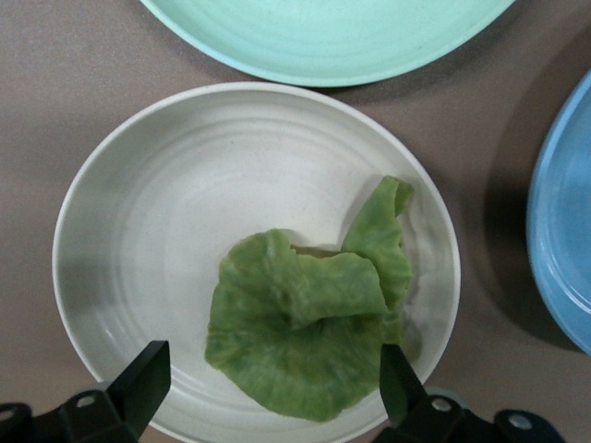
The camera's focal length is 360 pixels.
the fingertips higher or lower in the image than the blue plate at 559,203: lower
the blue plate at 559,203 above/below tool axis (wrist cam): 72 mm up
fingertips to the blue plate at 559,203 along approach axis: 16 mm
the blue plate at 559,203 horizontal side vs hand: right
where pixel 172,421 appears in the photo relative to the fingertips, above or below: below
